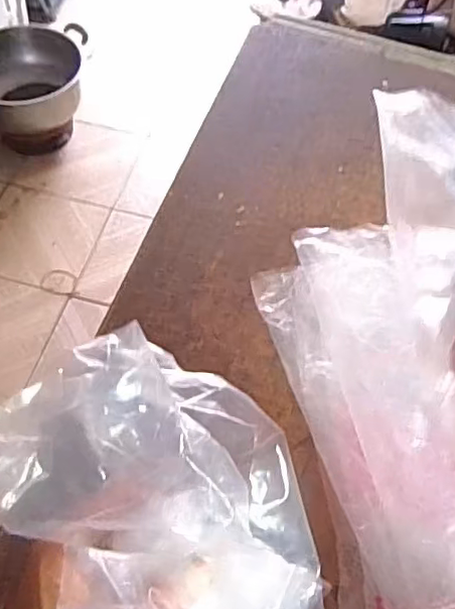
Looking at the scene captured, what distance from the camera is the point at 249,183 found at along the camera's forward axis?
0.515 meters

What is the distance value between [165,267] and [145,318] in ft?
0.159

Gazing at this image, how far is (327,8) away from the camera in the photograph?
195.5 centimetres

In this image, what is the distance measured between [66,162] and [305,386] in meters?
1.437

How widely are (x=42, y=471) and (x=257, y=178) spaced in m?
0.345

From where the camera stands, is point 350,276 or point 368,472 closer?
point 368,472

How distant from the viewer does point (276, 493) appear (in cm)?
28.1

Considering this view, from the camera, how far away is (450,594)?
1.054 feet

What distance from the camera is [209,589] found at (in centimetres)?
25.9

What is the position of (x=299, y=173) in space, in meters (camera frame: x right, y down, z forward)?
(0.061, -0.109, 0.527)

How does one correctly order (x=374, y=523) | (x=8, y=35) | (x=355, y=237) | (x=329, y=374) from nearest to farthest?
(x=374, y=523), (x=329, y=374), (x=355, y=237), (x=8, y=35)

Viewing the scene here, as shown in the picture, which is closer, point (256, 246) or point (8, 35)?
point (256, 246)

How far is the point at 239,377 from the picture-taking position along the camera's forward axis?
41.0 centimetres

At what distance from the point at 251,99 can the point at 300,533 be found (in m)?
0.419

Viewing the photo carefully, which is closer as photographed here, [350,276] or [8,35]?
[350,276]

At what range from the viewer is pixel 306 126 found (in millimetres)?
558

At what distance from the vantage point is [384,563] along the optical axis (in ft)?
1.060

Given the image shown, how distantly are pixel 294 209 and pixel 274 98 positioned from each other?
0.133 m

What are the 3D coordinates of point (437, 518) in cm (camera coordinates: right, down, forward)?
(12.8, 13.2, 34.5)

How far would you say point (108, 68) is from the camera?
1.879 meters

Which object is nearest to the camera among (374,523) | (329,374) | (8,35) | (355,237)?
(374,523)

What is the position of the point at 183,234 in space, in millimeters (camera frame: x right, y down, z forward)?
(-36, -53, 474)

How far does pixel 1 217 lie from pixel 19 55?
426 millimetres
